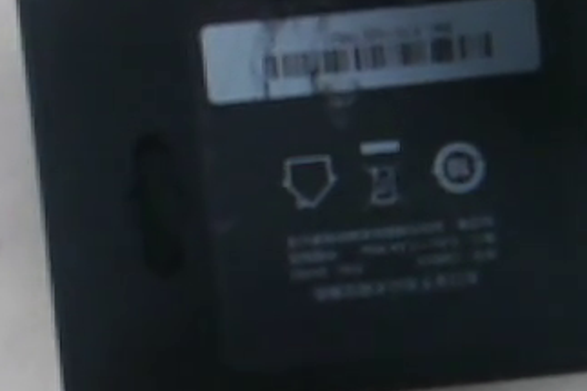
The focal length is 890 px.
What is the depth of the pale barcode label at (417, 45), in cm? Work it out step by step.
Actual span: about 3.6 cm
Edge pixels: (204, 66), (538, 34)
Span in the image = sqrt((538 - 204)^2 + (66 - 34)^2) = 336 px
Depth = focal length * actual span / span in the image = 890 * 3.6 / 336 = 9.5 cm
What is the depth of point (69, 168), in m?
0.10
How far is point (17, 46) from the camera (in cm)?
12.7
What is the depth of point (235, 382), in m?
0.10
